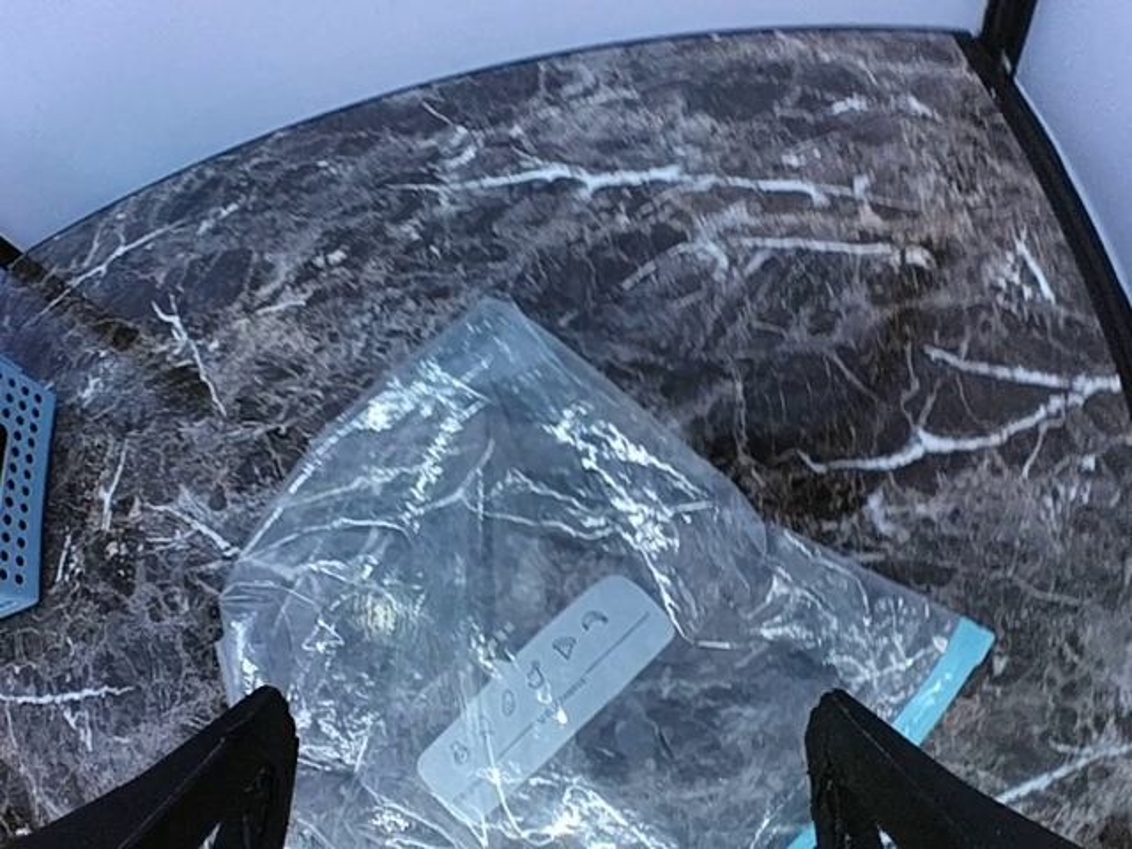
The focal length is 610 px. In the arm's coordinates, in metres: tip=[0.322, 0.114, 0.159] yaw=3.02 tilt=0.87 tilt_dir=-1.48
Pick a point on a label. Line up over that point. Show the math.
Label: pixel (579, 662)
Spot straight below the gripper: (643, 695)
Error right in the picture: about -0.027 m
Error up in the picture: about 0.014 m
Picture right, in the arm's axes = (cos(yaw), sin(yaw)) = (cos(3.02), sin(3.02)) = (-0.993, 0.121)
Picture up, in the arm's axes = (-sin(yaw), cos(yaw)) = (-0.121, -0.993)
Move = error right * picture right + error up * picture up = -0.027 * (-0.993, 0.121) + 0.014 * (-0.121, -0.993) = (0.025, -0.017) m
Target = tip + move = (0.322, 0.114) + (0.025, -0.017) = (0.347, 0.097) m
Distance to move = sqrt(0.025^2 + (-0.017)^2) = 0.030 m
Lined up before the move (within 0.02 m)? 0.030 >= 0.02, so no
